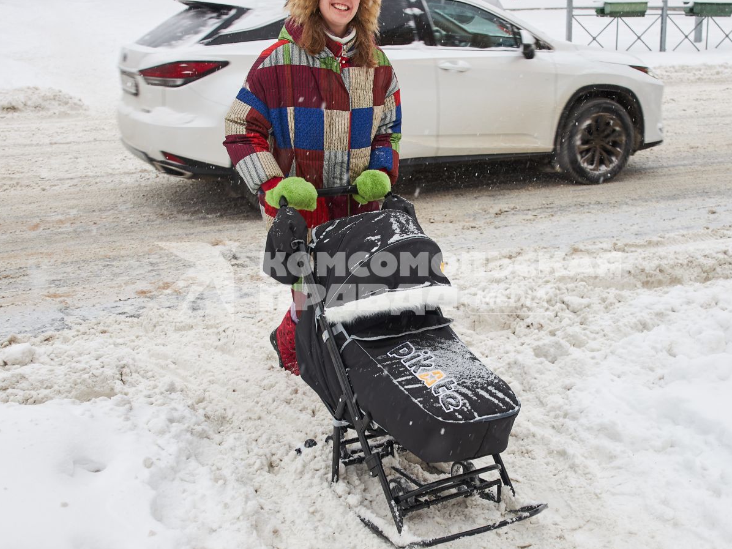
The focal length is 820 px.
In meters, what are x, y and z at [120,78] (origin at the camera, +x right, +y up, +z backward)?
(-1.93, 1.55, -6.52)

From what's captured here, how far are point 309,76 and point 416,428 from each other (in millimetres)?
1494

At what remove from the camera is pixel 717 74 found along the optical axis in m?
15.0

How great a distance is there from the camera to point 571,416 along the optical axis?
11.8 ft

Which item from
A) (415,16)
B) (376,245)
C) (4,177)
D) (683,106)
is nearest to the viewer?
(376,245)

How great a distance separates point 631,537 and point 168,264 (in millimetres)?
3652

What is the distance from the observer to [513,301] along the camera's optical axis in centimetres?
462

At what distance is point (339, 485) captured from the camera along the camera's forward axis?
10.4ft

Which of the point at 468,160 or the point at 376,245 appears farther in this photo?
the point at 468,160

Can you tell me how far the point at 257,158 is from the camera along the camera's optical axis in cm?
320

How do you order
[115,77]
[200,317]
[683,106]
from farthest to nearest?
[115,77] > [683,106] > [200,317]

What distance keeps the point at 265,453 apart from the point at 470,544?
3.15ft

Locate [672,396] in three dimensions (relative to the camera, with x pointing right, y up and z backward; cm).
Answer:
(134, -54, -355)

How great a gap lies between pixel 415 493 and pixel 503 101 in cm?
469

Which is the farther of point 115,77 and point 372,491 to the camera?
point 115,77

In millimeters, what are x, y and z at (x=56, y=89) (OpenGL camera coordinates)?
(-4676, 2788, -12508)

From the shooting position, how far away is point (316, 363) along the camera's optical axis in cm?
312

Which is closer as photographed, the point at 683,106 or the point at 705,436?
the point at 705,436

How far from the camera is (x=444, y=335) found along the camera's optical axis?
3.00m

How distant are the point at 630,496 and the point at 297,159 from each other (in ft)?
6.13

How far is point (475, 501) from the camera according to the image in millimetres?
3084

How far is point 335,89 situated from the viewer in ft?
10.8

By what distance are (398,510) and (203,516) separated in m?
0.70
